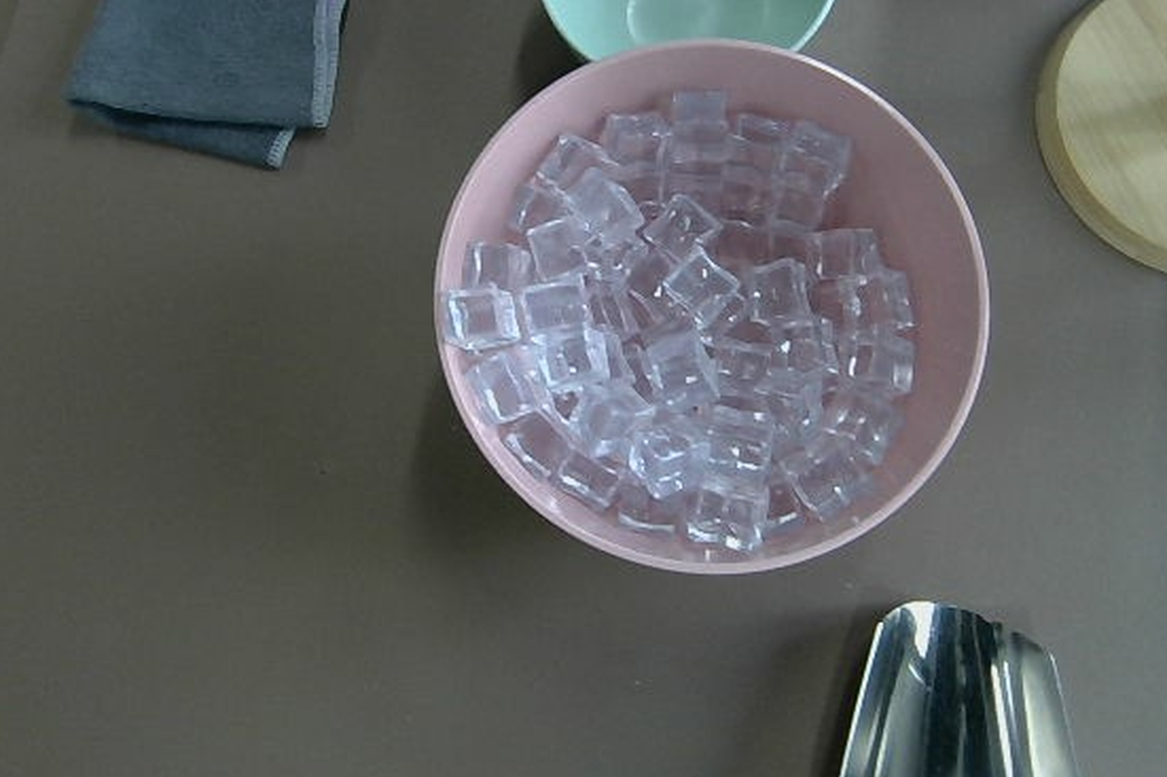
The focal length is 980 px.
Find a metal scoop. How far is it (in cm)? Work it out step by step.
Location: (960, 756)
Endpoints: (852, 725), (1066, 725)
Size in pixels = 1066 - 852 = 214 px
Real size: about 8.3 cm
Distance from the camera = focal length * real size / size in pixels = 980 * 8.3 / 214 = 38.0 cm
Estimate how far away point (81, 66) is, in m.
0.48
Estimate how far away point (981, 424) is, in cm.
43.4
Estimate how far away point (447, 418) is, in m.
0.45
